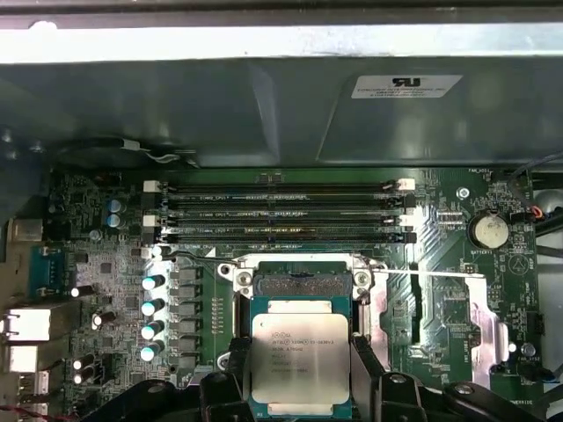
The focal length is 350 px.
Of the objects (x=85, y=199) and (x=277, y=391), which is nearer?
(x=277, y=391)

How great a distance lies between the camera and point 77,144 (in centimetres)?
16.2

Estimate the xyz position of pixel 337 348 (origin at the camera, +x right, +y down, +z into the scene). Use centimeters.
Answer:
(2.5, 5.8, 15.1)

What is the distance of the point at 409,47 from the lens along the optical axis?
0.068 m

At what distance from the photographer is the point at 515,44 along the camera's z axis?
0.067m

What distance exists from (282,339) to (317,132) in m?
0.093

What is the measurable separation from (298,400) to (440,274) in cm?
11.7

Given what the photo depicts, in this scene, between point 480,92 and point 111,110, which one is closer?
point 480,92

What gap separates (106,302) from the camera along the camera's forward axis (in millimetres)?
213

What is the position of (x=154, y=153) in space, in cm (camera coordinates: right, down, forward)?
(-7.0, -3.4, 19.4)

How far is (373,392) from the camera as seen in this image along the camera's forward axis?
112mm

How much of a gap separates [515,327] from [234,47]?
0.752 ft

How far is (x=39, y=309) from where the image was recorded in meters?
0.185

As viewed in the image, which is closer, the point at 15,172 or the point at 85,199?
the point at 15,172

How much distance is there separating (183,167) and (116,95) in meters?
0.101

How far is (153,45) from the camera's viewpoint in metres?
0.069

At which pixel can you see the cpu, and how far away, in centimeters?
(300,352), 15.1 centimeters

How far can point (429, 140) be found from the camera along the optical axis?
0.545ft
